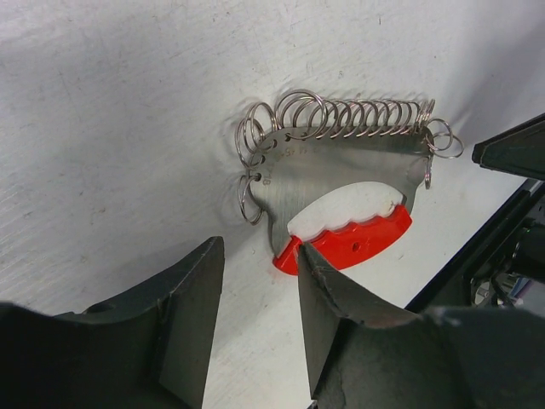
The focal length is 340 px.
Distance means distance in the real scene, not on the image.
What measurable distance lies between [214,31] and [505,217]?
382 millimetres

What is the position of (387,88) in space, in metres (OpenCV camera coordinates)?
(0.068, -0.071, 0.196)

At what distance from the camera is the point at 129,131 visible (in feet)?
0.406

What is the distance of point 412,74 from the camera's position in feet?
0.673

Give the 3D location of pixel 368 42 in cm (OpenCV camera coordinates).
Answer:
(5.2, -8.9, 17.7)

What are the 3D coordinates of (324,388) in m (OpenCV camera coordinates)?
(0.011, 0.037, 0.069)

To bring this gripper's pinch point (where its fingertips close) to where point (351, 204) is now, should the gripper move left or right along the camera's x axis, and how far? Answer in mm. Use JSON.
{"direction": "right", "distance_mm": 55}

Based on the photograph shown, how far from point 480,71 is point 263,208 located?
207 mm

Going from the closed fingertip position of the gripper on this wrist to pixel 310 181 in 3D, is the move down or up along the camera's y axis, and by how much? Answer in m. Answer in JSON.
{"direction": "up", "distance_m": 0.032}

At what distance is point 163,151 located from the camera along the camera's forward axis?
0.436ft

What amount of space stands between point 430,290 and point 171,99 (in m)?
0.298

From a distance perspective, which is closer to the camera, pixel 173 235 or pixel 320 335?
pixel 320 335

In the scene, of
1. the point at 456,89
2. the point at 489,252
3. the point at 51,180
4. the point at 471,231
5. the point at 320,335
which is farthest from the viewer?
the point at 489,252

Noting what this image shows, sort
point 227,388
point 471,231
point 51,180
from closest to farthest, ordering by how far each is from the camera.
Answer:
point 51,180 → point 227,388 → point 471,231

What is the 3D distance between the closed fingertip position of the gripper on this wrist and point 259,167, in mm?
38

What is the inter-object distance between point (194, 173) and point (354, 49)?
10.7cm

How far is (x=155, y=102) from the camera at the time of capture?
0.413 ft

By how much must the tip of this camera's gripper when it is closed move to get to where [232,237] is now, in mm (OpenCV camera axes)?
(-14, -3, 14)

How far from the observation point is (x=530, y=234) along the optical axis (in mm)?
360

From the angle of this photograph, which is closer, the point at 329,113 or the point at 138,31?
the point at 138,31

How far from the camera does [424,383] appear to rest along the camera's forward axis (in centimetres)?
3.3

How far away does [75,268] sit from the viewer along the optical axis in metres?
0.126

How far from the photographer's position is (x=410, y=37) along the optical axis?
195mm

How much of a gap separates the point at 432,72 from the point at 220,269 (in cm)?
18.6

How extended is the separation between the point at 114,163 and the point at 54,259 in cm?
4.1

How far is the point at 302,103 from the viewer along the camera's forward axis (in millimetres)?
160
